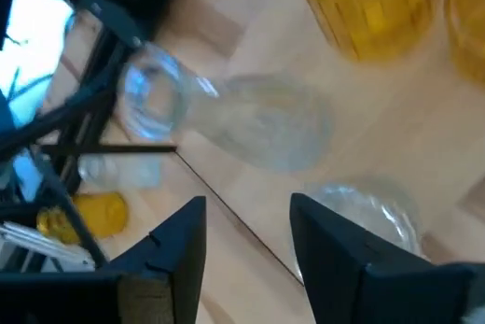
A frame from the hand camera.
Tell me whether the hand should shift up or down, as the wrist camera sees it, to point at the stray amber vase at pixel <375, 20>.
up
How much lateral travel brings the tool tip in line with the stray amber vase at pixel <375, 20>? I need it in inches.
right: 2.7 in
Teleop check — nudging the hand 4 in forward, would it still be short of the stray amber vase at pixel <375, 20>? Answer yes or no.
no
